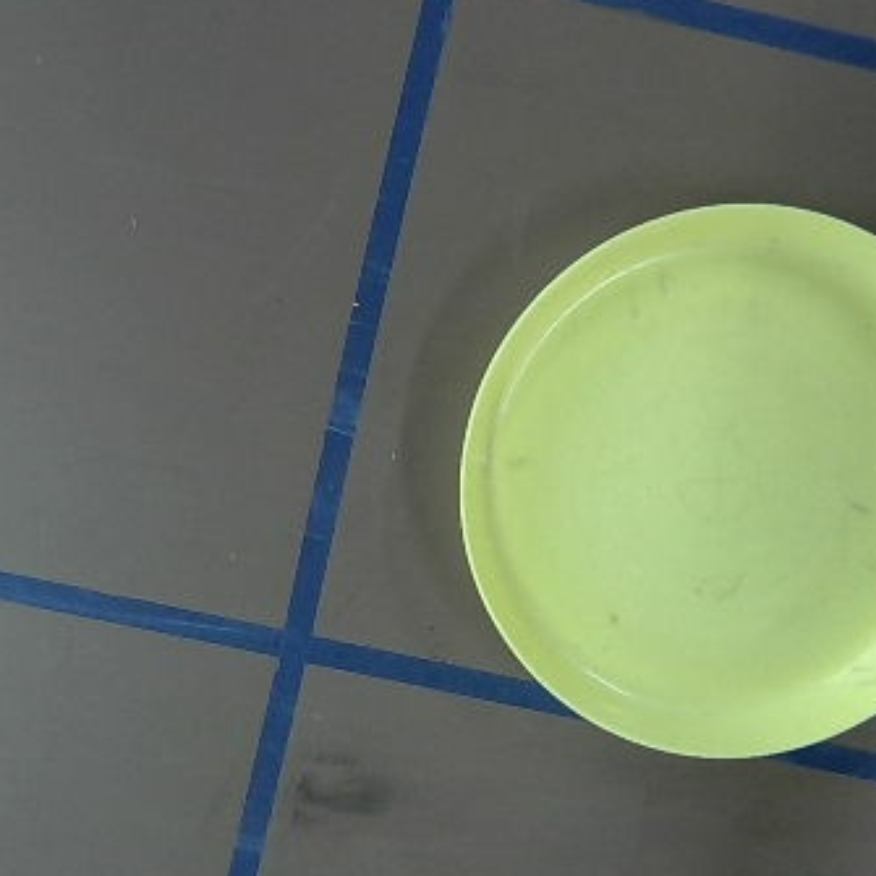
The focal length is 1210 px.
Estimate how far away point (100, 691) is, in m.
0.420
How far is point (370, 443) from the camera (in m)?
0.413
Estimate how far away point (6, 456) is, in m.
0.411
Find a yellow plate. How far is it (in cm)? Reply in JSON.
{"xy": [736, 466], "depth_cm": 41.3}
